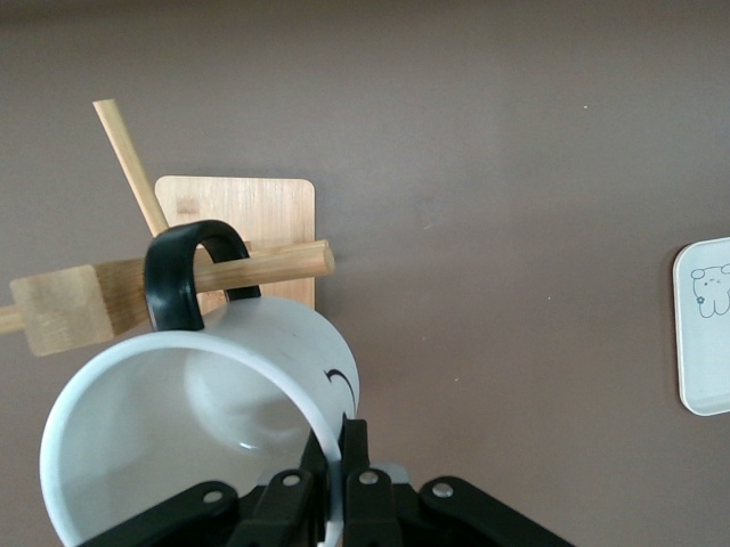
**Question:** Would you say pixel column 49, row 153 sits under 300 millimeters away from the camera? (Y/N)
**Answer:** N

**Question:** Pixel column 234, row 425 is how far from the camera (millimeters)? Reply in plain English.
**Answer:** Seen from the camera, pixel column 234, row 425 lies at a depth of 209 millimeters.

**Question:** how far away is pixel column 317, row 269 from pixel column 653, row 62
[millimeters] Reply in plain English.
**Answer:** Measured point to point, pixel column 653, row 62 and pixel column 317, row 269 are 549 millimeters apart.

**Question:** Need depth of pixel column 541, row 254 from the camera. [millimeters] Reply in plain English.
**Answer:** The camera is separated from pixel column 541, row 254 by 508 millimeters.

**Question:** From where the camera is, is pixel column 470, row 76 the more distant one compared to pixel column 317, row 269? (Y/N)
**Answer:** Y

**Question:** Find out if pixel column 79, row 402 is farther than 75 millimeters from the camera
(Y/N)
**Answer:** Y

